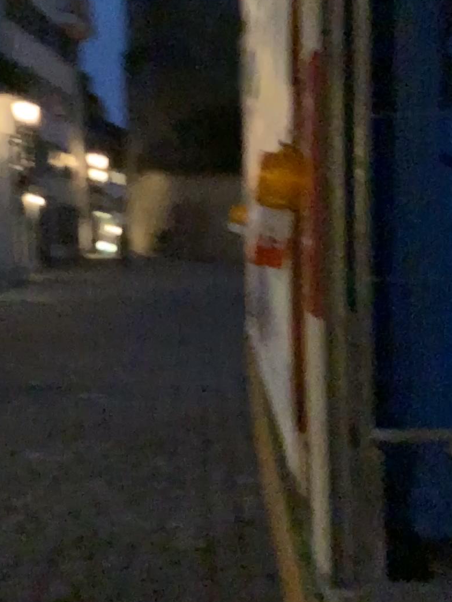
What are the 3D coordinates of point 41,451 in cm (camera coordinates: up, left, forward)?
(-81, 99, 494)

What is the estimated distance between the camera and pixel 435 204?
1.79 meters

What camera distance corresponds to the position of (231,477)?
13.9 ft

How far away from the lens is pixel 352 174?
1759mm

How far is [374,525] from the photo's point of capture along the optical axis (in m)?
1.80

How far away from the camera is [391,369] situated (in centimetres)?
183

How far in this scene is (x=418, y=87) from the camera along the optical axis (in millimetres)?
1775

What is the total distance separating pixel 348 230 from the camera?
5.79 feet

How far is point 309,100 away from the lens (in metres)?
1.74

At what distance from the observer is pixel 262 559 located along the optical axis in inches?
128
